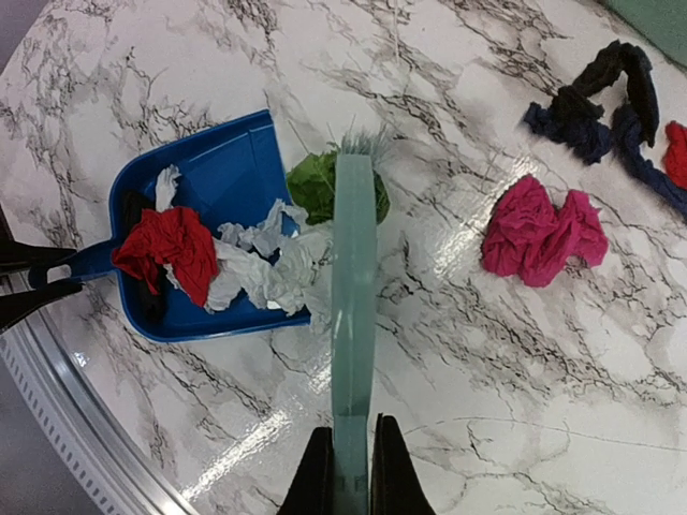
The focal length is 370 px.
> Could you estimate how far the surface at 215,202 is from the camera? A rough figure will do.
Approx. 218 millimeters
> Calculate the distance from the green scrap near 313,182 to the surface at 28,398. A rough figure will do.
Approx. 372 millimeters
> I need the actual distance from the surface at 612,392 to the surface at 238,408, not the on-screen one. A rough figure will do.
Approx. 233 millimeters
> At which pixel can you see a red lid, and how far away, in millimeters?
No red lid visible
